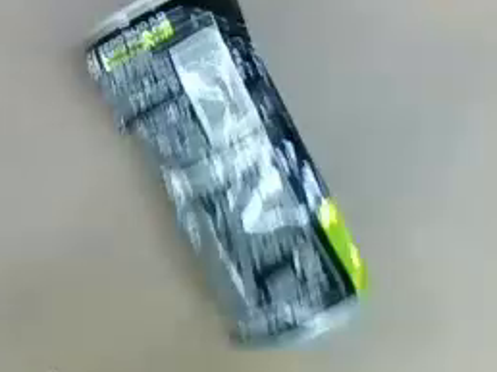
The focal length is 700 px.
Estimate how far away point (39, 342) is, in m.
0.25
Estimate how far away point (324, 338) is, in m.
0.26
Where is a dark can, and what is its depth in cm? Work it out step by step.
Location: (174, 62)
Edge pixels: (170, 194), (297, 133)
Size in pixels = √((297 - 170)² + (194 - 133)²) = 141 px
Actual size ≈ 4.2 cm
Depth = focal length × actual size / size in pixels = 700 × 4.2 / 141 = 20.9 cm
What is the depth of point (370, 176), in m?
0.25
